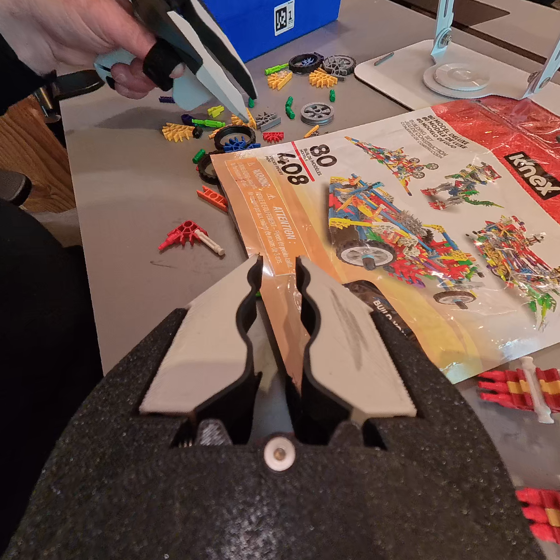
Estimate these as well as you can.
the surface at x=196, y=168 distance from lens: 26.9 cm
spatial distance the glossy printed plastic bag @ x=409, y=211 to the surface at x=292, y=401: 17.7 cm
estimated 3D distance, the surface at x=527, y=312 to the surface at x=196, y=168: 29.8 cm
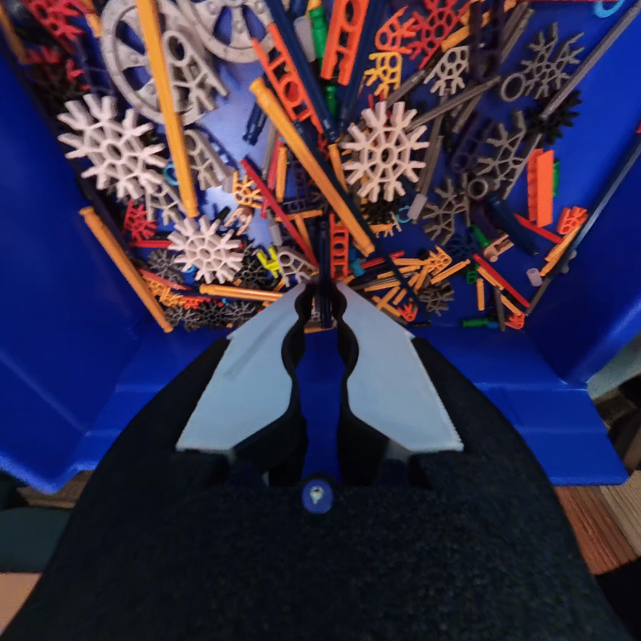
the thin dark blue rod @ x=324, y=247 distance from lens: 14.5 cm
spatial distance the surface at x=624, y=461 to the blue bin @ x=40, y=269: 29.7 cm
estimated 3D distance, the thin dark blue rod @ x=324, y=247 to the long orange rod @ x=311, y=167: 3.8 cm
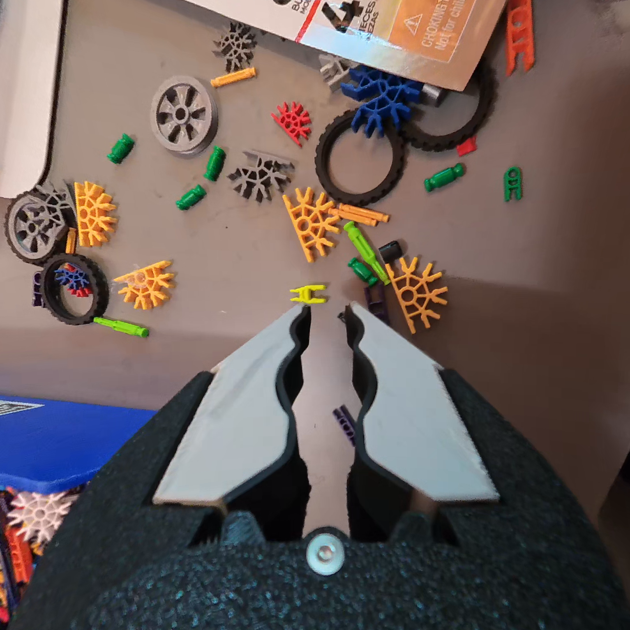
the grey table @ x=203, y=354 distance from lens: 20.5 cm
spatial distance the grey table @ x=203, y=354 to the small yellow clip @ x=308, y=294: 7.8 cm
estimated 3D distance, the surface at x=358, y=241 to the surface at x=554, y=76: 11.1 cm
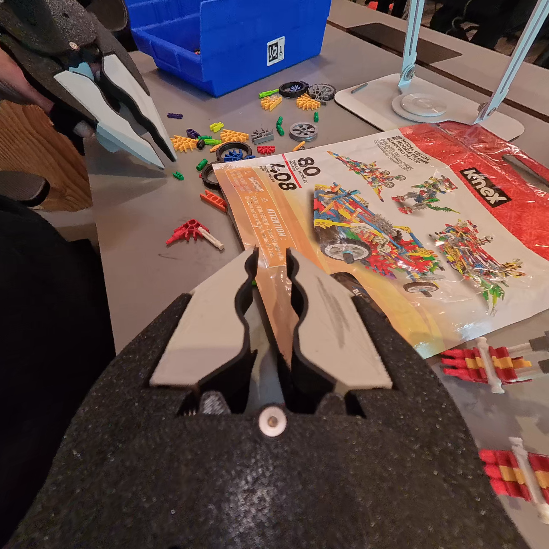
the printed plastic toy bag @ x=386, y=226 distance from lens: 22.0 cm
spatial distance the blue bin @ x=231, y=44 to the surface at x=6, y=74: 27.0 cm
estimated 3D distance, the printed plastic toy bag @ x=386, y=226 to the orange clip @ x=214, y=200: 17.7 cm
